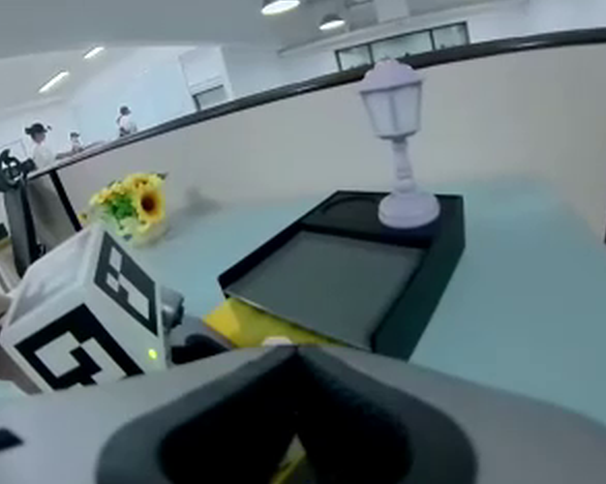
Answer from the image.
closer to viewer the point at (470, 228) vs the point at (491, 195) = the point at (470, 228)
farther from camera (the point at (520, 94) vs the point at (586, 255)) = the point at (520, 94)
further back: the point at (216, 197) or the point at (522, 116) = the point at (216, 197)
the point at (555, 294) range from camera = 292mm
